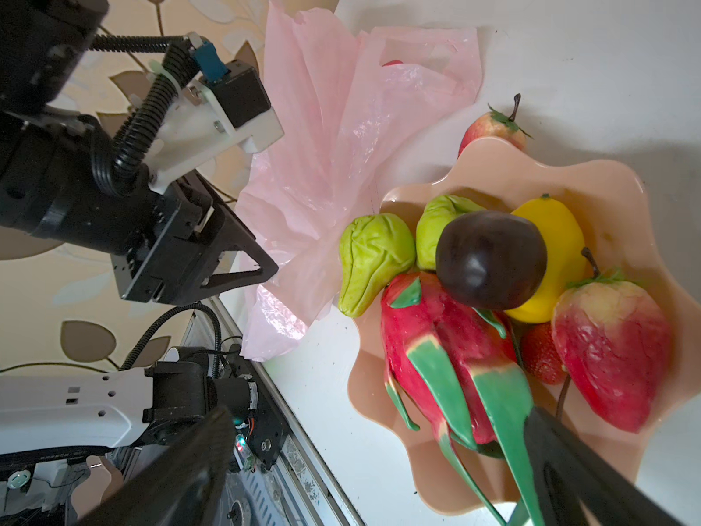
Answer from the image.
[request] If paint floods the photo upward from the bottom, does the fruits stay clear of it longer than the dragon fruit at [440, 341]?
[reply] Yes
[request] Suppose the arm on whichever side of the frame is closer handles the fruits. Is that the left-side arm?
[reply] No
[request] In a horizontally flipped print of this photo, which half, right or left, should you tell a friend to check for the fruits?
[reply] Left
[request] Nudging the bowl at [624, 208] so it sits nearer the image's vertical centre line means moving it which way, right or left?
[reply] Left
